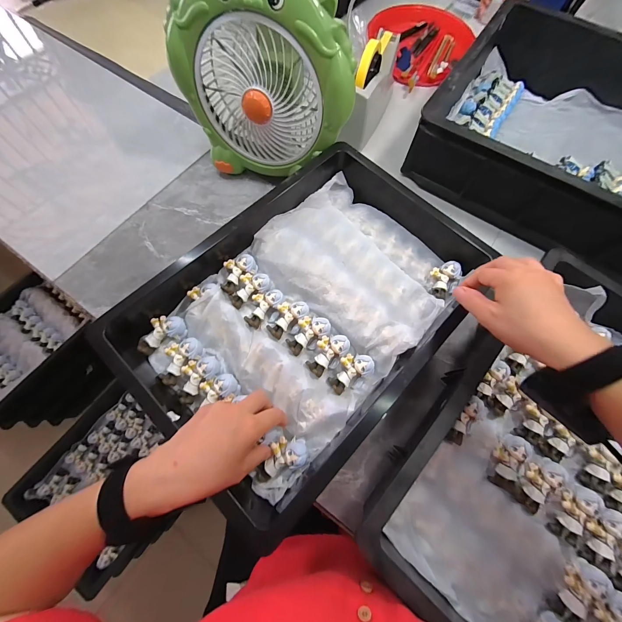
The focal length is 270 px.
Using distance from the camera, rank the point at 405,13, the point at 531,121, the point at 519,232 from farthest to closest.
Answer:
1. the point at 405,13
2. the point at 531,121
3. the point at 519,232

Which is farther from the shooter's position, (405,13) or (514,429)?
(405,13)

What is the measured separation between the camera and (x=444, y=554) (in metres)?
0.294

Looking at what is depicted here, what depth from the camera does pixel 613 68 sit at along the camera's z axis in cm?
50.2

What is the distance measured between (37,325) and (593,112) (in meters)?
1.797

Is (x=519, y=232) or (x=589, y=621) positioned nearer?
(x=589, y=621)

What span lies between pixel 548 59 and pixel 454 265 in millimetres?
528

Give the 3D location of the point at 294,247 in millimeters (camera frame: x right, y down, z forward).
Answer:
(-24, -93, 393)

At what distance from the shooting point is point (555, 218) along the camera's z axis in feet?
1.430

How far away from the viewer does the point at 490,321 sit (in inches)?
10.06

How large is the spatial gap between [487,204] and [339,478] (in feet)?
1.645

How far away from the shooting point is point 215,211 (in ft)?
1.548

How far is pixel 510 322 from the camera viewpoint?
9.46 inches

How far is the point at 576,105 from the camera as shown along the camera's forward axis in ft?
1.809

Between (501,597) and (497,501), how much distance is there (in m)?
0.087

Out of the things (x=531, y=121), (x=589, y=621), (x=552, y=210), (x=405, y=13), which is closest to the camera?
(x=589, y=621)

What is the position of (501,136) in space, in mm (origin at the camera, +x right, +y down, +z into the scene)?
(374, -344, 528)

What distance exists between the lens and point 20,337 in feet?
3.477

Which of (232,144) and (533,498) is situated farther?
(232,144)

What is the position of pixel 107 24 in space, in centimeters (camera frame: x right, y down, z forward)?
(-53.5, -75.2, 70.7)

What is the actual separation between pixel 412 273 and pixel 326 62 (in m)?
0.294

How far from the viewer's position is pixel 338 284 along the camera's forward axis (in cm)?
37.4

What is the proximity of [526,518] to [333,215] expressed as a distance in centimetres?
46.5
